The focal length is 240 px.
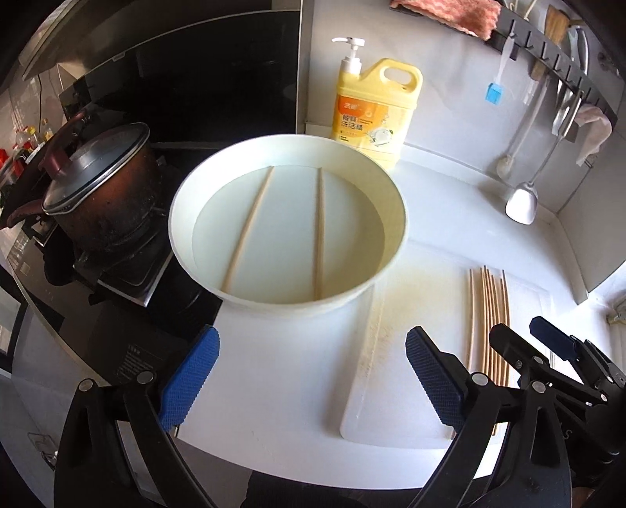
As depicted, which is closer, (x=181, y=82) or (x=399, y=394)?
(x=399, y=394)

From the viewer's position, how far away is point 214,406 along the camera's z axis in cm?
20.5

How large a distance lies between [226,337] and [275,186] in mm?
228

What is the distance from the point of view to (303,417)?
0.679 ft

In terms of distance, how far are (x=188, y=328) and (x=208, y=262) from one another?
8.5 cm

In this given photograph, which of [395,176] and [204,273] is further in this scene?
[395,176]

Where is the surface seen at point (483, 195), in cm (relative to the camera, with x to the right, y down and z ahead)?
(39.7, -15.2, 44.0)

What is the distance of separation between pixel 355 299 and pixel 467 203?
13.46 inches

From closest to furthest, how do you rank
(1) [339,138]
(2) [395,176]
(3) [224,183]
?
(3) [224,183] → (1) [339,138] → (2) [395,176]

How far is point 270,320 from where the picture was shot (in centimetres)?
26.5

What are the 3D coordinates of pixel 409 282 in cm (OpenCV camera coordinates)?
(12.3, 2.7, 29.1)

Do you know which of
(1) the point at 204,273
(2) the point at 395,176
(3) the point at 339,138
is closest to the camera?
(1) the point at 204,273

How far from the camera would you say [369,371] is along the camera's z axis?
0.231m

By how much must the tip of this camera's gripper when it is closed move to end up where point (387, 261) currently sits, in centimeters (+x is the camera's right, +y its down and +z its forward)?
(7.8, -3.5, 11.4)

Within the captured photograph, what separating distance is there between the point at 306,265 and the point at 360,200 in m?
0.142

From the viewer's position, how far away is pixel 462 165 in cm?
43.4

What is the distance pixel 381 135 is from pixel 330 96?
147 millimetres

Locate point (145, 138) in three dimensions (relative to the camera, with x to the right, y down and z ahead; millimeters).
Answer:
(-209, -154, 216)

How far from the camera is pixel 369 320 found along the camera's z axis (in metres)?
0.262

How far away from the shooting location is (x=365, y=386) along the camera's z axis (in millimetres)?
221

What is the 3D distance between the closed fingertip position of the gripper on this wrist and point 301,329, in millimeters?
138

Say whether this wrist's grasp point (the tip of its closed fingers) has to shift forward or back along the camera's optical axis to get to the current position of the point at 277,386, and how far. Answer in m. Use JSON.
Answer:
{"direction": "forward", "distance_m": 0.094}

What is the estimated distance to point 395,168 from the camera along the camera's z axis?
1.471 feet

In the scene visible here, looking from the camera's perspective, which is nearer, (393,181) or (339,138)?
(393,181)

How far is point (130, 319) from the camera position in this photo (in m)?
0.248

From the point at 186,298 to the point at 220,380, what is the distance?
0.371ft

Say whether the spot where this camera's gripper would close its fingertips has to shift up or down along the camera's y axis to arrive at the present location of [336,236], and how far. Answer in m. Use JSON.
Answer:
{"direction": "up", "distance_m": 0.067}
